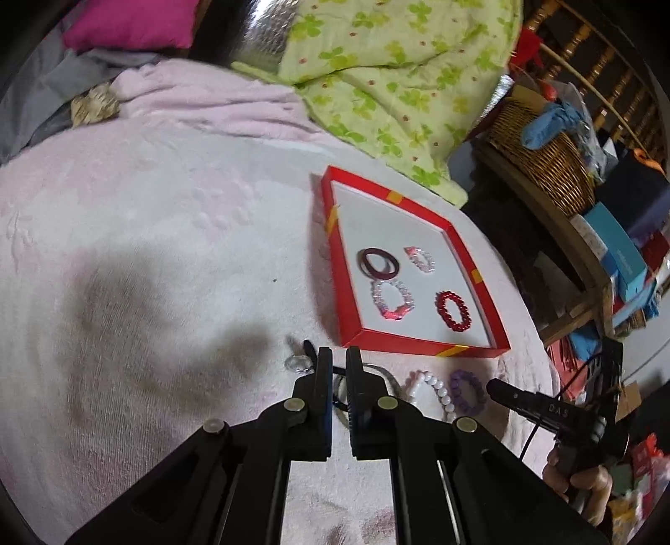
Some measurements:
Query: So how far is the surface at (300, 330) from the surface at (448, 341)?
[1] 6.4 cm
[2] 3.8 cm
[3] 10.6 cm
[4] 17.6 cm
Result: 4
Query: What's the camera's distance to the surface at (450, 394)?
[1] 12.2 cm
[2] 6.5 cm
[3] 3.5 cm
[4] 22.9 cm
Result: 4
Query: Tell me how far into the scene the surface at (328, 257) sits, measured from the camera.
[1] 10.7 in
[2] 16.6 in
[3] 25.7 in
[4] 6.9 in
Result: 1
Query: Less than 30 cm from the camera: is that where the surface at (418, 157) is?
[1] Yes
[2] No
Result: 2
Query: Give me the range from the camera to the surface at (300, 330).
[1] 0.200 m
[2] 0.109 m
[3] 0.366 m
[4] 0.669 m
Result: 1
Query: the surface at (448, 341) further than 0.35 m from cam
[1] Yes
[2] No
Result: 2
